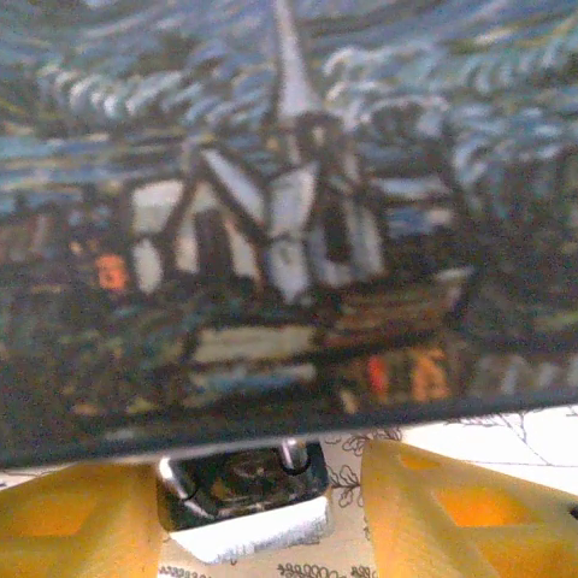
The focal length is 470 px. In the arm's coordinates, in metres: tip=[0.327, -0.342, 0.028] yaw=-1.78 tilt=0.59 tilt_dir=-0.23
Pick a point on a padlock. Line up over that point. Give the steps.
Padlock: at (245, 482)
Going straight down, the gripper lands at: (267, 461)
Error right in the image: about -0.003 m
Error up in the image: about 0.001 m
Image right, in the arm's axes = (cos(yaw), sin(yaw)) = (cos(-1.78), sin(-1.78)) = (-0.208, -0.978)
Image up, in the arm's axes = (-sin(yaw), cos(yaw)) = (0.978, -0.208)
Move = error right * image right + error up * image up = -0.003 * (-0.208, -0.978) + 0.001 * (0.978, -0.208) = (0.002, 0.003) m
Target = tip + move = (0.327, -0.342) + (0.002, 0.003) = (0.329, -0.339) m
Length of the move = sqrt(0.002^2 + 0.003^2) = 0.004 m
Lined up before the move (within 0.02 m)? 0.004 < 0.02, so yes
